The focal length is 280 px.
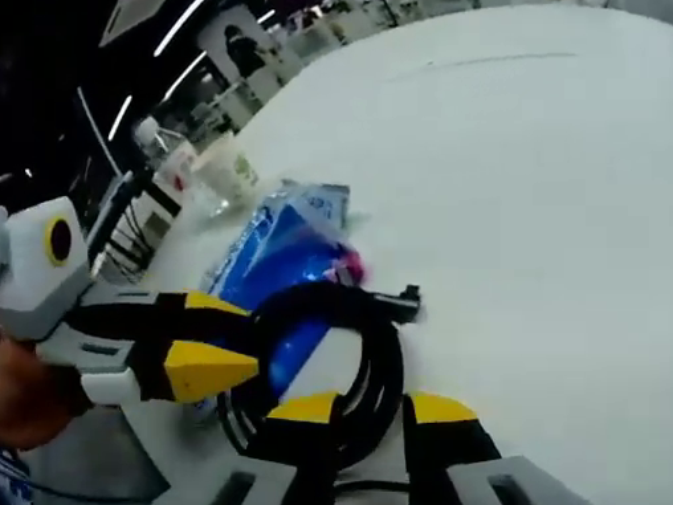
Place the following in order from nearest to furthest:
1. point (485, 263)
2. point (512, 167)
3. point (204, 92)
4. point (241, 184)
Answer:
point (485, 263), point (512, 167), point (241, 184), point (204, 92)

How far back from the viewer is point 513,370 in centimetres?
10.1

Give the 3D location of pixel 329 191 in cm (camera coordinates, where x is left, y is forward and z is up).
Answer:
(0.6, 20.9, 4.6)

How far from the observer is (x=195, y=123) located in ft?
13.03

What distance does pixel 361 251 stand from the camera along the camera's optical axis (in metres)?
0.19

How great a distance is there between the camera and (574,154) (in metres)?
0.14

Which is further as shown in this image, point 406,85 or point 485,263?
point 406,85

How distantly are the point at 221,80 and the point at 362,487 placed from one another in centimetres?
536.5

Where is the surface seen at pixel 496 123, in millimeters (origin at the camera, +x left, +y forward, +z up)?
(-137, 199, 115)

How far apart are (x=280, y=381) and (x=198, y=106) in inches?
188.51

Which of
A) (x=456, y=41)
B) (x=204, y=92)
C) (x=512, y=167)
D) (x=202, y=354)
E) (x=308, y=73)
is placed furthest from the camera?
(x=204, y=92)

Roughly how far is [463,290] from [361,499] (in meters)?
0.12

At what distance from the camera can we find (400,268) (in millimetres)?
168

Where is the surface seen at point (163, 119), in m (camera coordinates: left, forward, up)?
(3.144, 3.923, 2.354)

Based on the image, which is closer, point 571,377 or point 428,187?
point 571,377

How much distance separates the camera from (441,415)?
0.08 meters

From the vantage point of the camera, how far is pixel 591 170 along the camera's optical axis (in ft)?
0.41

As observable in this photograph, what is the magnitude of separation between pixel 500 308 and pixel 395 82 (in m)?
0.37

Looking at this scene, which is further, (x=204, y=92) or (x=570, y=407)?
(x=204, y=92)

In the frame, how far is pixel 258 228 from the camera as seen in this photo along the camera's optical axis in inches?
8.29

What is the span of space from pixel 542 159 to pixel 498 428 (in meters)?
0.18

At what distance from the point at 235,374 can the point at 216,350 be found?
1.5cm

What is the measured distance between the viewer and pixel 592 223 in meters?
0.11
